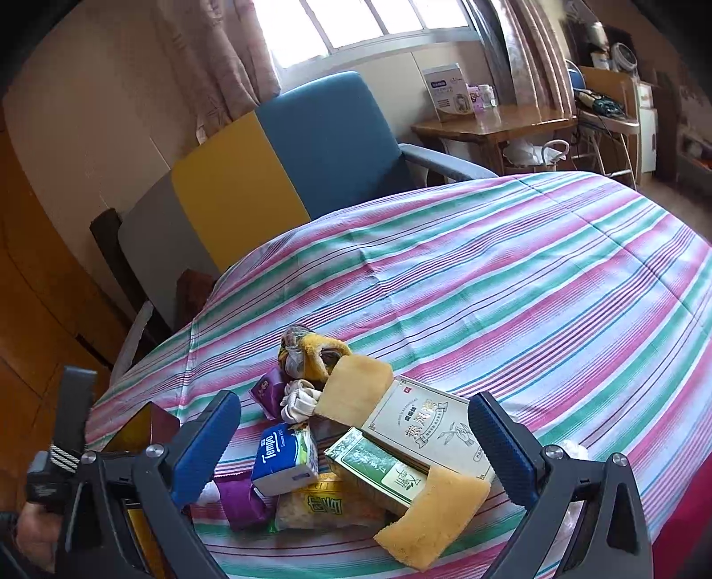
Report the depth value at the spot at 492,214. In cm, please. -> 36.2 cm
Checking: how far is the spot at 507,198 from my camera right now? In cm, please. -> 37.7 cm
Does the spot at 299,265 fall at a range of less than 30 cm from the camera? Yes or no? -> no
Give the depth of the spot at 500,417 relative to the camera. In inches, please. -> 3.3 in
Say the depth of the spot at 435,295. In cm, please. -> 30.4 cm
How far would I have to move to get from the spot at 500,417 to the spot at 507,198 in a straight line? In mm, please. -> 423 mm
